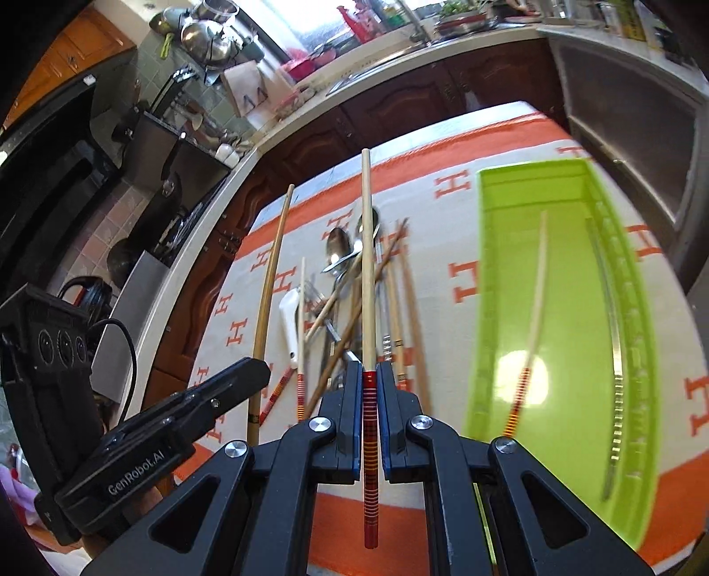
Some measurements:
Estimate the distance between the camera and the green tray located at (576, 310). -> The green tray located at (576, 310) sits about 159 mm away.
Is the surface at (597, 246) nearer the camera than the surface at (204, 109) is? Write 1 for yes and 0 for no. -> 1
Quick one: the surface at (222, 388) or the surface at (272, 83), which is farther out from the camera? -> That's the surface at (272, 83).
